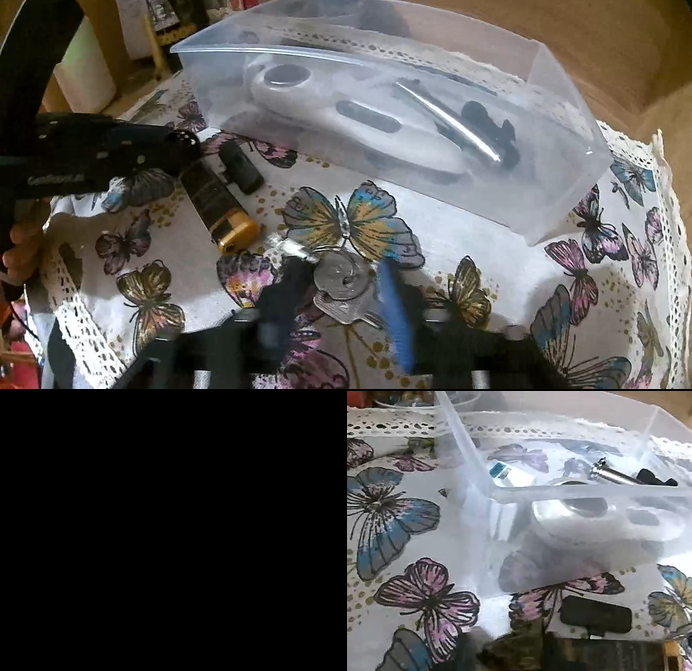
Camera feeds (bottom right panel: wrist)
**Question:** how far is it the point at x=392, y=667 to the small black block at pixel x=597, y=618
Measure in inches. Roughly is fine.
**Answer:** Straight line: 4 inches.

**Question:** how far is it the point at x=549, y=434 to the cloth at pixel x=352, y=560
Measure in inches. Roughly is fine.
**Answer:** Straight line: 9 inches.

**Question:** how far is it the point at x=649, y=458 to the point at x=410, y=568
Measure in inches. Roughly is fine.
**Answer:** Straight line: 12 inches.

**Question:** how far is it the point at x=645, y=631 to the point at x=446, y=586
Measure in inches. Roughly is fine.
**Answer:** Straight line: 5 inches.

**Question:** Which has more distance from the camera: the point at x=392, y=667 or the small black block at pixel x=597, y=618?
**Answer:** My answer is the small black block at pixel x=597, y=618.

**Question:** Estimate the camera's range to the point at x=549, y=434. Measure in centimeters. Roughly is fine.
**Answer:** That's 29 centimeters.

